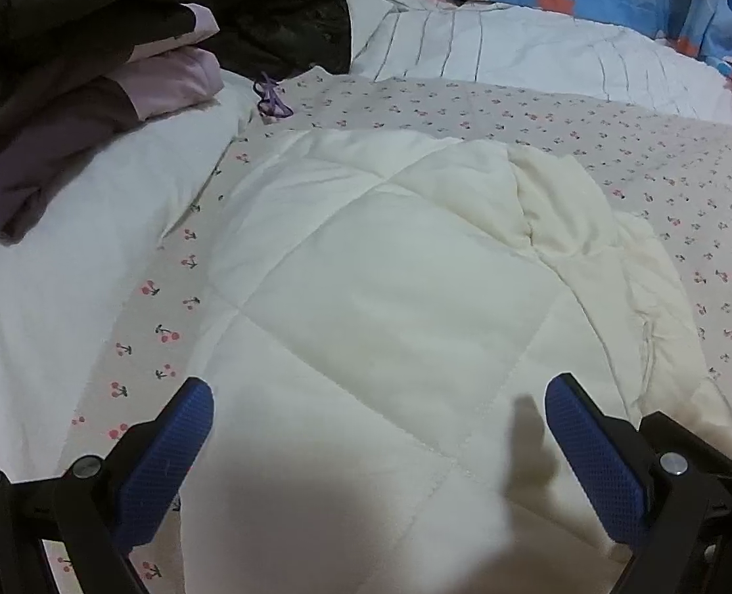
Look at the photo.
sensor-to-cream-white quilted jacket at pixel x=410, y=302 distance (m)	0.136
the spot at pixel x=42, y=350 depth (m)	0.198
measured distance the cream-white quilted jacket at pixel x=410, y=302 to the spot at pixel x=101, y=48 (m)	0.304
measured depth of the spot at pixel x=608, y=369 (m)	0.142
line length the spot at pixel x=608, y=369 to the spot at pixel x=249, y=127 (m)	0.449
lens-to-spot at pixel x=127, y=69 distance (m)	0.272
